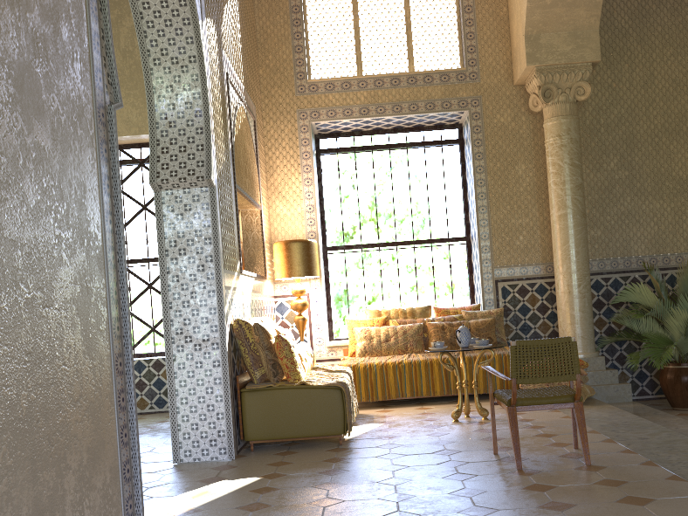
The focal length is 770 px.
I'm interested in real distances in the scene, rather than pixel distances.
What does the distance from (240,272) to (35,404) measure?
21.2 feet

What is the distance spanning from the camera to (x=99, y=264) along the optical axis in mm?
4928

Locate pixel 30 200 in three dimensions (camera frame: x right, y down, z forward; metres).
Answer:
(-1.59, -0.29, 3.99)

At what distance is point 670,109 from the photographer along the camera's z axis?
13.7m

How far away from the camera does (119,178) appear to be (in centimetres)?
535

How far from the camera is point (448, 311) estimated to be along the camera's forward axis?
1345 centimetres

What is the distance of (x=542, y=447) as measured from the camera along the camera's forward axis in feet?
26.4

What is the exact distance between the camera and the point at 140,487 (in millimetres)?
5201

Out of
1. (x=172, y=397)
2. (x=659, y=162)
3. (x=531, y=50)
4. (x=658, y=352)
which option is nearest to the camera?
(x=172, y=397)

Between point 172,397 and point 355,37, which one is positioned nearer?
point 172,397

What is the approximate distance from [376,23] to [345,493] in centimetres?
993

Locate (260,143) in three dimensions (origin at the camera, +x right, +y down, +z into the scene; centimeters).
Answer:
(-142, -195, 1341)

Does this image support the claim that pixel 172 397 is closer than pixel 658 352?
Yes

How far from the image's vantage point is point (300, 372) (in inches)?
365

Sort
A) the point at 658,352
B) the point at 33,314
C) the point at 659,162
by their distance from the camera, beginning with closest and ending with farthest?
the point at 33,314, the point at 658,352, the point at 659,162

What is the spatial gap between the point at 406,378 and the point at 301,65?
5.89 meters

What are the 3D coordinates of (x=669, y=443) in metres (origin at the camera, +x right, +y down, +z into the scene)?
(3.34, 1.91, 7.76)

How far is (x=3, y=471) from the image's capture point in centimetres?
343

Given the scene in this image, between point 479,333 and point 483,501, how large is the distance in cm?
691

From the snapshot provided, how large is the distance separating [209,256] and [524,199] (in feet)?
22.6

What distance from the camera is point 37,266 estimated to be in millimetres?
4004

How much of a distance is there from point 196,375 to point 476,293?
7.01m

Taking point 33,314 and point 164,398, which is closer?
point 33,314
